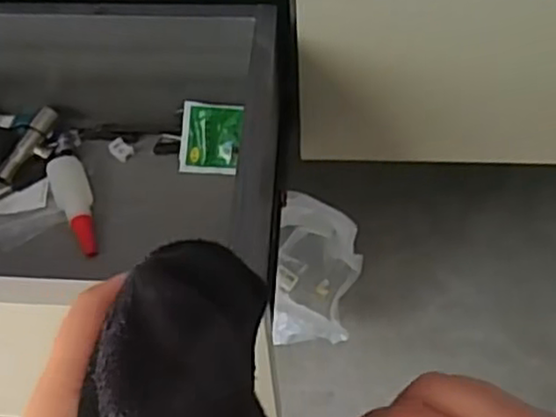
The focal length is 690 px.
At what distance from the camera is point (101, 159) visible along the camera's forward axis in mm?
682

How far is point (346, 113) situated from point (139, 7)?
0.235 meters

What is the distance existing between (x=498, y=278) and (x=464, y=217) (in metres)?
0.101

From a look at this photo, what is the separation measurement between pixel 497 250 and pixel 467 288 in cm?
7.9

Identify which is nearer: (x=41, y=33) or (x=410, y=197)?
(x=41, y=33)

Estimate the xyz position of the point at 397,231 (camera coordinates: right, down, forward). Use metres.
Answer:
(0.159, 0.030, 0.929)

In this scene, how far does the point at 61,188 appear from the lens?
65.1cm

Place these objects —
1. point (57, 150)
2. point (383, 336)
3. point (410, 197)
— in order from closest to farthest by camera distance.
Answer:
point (57, 150)
point (383, 336)
point (410, 197)

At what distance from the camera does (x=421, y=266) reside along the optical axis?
2.961ft

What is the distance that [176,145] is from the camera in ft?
2.264

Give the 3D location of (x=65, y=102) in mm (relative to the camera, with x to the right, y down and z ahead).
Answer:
(-221, -110, 711)

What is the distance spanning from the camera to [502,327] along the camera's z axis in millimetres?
848

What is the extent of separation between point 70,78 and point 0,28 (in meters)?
0.082

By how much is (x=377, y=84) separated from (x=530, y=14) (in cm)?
15.6

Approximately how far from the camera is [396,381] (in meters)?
0.812

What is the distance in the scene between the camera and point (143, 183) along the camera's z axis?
68.3cm

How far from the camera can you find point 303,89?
26.72 inches

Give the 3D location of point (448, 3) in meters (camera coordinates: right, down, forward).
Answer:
(0.159, -0.192, 0.639)

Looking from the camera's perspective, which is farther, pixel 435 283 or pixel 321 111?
pixel 435 283

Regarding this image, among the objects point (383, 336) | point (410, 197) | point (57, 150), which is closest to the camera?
point (57, 150)

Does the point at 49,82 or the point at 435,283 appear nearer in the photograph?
the point at 49,82

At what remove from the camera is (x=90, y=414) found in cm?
20.1

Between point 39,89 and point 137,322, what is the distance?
0.553 m
